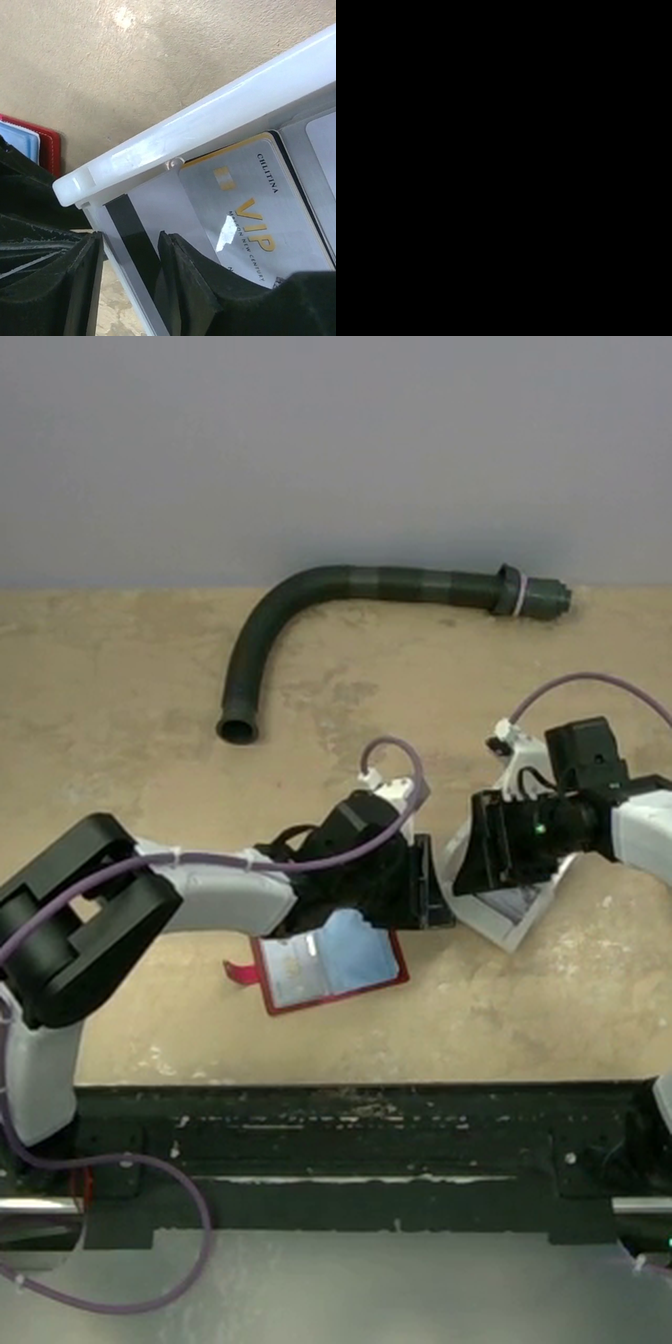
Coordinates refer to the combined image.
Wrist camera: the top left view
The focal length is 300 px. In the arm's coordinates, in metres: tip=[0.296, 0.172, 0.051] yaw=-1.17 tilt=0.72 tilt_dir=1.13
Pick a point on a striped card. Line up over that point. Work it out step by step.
Striped card: at (131, 218)
Spot straight below the gripper: (133, 225)
Gap right in the image ≈ 0.001 m
Gap up in the image ≈ 0.006 m
Image right, in the arm's axes = (cos(yaw), sin(yaw)) = (cos(-1.17), sin(-1.17)) = (0.390, -0.921)
Image up, in the arm's axes = (-sin(yaw), cos(yaw)) = (0.921, 0.390)
Move = gap right × image right + gap up × image up = 0.001 × (0.390, -0.921) + 0.006 × (0.921, 0.390) = (0.006, 0.001) m
Goal = tip + move = (0.296, 0.172) + (0.006, 0.001) = (0.302, 0.173) m
Length of the move = √(0.006² + 0.001²) = 0.006 m
Lined up before moving (within 0.02 m)? 0.006 < 0.02, so yes
